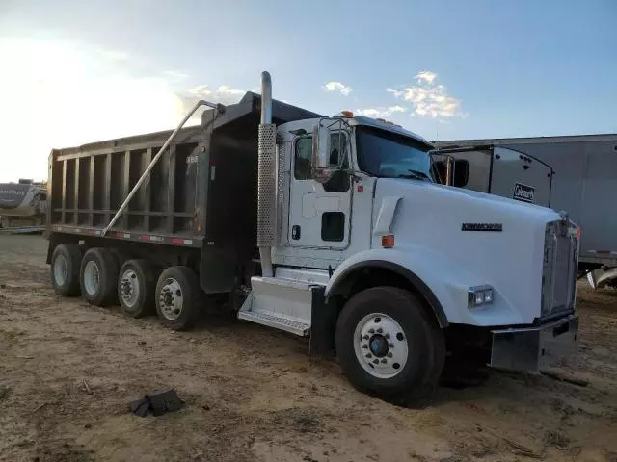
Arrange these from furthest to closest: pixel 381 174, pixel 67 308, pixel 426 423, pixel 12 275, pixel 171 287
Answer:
pixel 12 275 → pixel 67 308 → pixel 171 287 → pixel 381 174 → pixel 426 423

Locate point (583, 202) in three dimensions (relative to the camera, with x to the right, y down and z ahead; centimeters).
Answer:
(638, -66, 1197)

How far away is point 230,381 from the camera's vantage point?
523 centimetres

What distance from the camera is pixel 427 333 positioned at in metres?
4.50

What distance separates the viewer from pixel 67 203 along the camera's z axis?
1008 centimetres

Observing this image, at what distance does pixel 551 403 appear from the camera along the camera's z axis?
16.3 feet

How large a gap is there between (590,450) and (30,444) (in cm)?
412

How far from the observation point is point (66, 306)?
898 cm

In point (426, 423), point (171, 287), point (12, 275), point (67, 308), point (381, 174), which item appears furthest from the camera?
point (12, 275)

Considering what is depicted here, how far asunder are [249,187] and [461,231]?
11.7 feet

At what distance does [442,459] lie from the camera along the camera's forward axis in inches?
145

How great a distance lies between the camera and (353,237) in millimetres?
5418

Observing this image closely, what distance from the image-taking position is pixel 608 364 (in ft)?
21.6

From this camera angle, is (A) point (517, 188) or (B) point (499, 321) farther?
(A) point (517, 188)

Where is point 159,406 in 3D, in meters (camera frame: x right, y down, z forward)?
(-1.22, 1.45, 4.25)

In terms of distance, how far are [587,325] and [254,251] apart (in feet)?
20.6

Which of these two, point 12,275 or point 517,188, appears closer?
point 517,188

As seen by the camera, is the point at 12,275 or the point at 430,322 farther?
the point at 12,275

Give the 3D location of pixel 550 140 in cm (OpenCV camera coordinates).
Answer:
(588, -221, 1252)

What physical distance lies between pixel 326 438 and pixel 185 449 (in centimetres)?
105

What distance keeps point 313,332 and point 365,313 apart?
676mm

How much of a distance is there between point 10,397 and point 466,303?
399 centimetres

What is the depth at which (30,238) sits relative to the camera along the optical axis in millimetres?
25766
